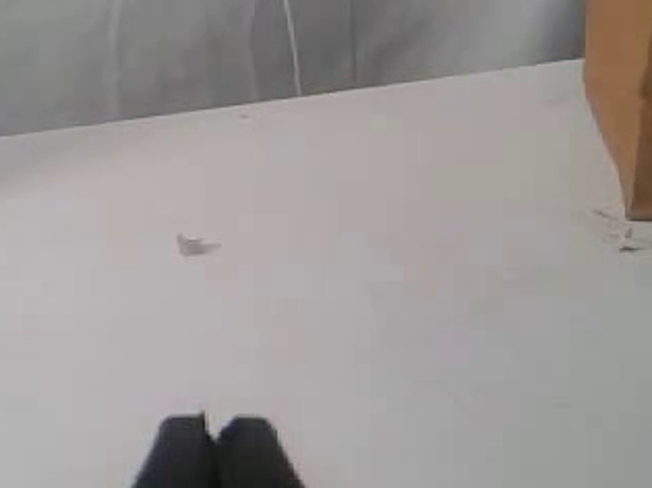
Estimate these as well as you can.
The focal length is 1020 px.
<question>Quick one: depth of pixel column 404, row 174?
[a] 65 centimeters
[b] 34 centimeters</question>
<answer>a</answer>
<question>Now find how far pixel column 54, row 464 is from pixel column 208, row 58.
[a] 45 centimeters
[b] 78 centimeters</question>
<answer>a</answer>
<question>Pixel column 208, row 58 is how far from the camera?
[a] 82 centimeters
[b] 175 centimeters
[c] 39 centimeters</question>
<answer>a</answer>
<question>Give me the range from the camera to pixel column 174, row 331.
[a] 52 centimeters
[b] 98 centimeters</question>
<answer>a</answer>
